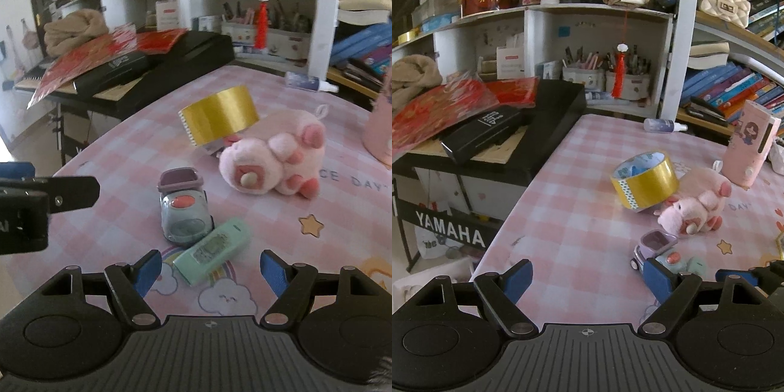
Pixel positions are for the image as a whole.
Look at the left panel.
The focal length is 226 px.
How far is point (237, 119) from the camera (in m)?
0.205
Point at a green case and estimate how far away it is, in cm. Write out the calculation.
Position in the image: (213, 252)
Opposite edges: (204, 238), (223, 263)
Size in pixels = √((223 - 204)² + (263 - 238)²) = 31 px
True size ≈ 2.4 cm
Distance = focal length · true size / size in pixels = 226 · 2.4 / 31 = 17.5 cm
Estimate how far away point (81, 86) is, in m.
0.343
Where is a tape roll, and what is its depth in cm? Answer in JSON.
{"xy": [221, 116], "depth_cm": 20.3}
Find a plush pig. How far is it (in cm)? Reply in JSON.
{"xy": [272, 163], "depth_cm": 18.6}
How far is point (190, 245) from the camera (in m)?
0.179
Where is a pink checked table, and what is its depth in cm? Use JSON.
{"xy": [354, 145], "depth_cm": 28.3}
